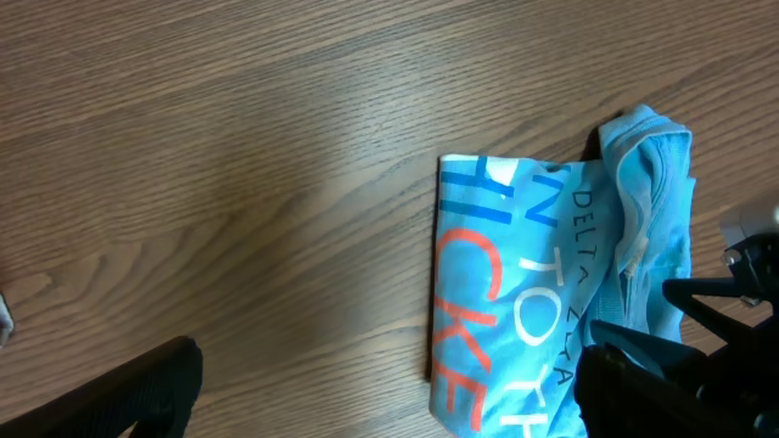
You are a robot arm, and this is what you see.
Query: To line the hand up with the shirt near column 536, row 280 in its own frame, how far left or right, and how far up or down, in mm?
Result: right by 98 mm, down by 82 mm
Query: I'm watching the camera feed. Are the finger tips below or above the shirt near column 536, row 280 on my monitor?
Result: below
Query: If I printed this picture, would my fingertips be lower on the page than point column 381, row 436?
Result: no
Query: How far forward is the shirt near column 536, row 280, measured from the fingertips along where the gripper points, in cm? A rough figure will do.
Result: 15 cm
